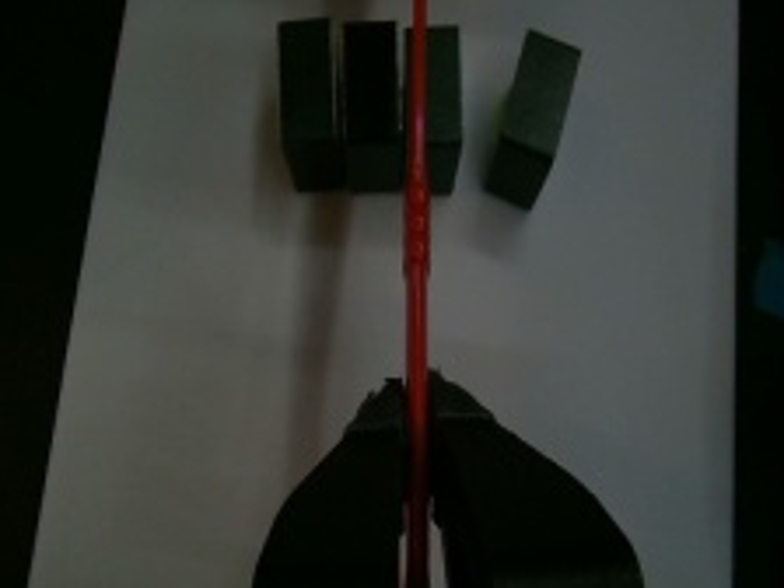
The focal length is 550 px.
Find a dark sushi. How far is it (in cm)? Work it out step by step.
Location: (362, 99)
Edge pixels: (344, 106), (397, 106)
Size in the image = 397 − 344 = 53 px
Physical size ≈ 1.8 cm
Distance = focal length × physical size ÷ size in the image = 550 × 1.8 ÷ 53 = 18.7 cm
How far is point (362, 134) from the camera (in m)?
0.19
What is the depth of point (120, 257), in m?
0.22
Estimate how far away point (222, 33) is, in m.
0.23
